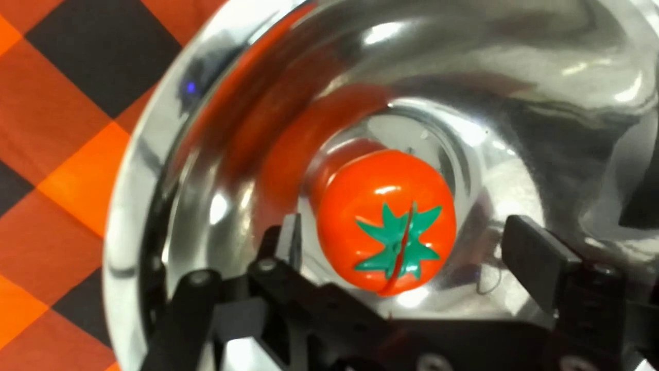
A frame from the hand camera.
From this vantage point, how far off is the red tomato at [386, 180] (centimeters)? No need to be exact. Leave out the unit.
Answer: 14
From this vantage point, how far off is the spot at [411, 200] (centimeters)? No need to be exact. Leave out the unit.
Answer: 14
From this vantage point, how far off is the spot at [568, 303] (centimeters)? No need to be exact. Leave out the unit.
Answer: 9
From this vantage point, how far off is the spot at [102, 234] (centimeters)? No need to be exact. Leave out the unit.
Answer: 17
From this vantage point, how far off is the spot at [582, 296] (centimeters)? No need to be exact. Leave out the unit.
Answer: 10
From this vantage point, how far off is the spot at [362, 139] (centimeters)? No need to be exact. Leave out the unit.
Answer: 17
